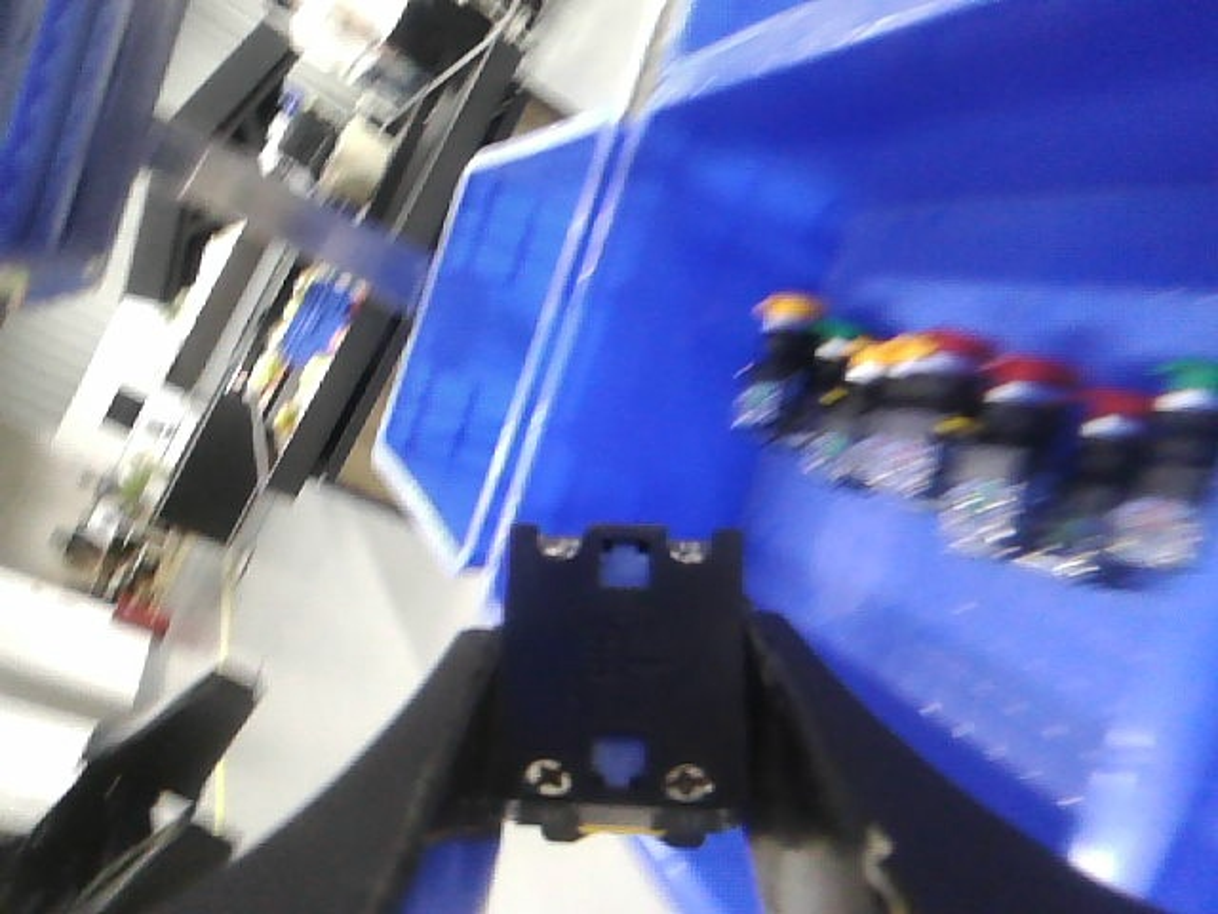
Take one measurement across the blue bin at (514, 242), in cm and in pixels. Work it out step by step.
Real size ~ 33.5 cm
Edge pixels: (422, 528), (548, 131)
Apparent size = sqrt((548 - 422)**2 + (528 - 131)**2) = 417 px
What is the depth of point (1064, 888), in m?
0.063
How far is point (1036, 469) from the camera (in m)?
0.374
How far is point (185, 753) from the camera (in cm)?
37.5
